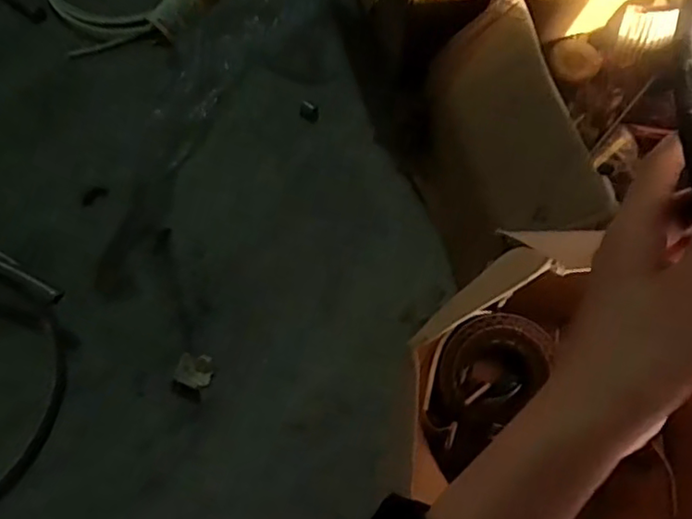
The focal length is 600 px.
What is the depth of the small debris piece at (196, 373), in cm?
66.2
